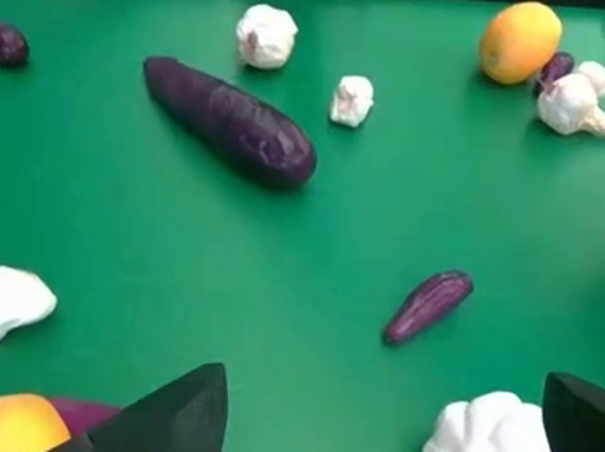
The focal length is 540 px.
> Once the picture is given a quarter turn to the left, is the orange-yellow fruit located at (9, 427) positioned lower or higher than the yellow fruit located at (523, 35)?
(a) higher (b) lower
b
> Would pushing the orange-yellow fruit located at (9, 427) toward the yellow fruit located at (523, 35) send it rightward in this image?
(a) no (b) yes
b
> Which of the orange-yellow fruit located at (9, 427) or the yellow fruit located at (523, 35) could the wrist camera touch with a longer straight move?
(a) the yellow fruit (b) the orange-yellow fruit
a
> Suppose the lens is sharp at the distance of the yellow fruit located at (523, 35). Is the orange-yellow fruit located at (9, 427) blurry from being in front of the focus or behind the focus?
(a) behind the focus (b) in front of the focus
b
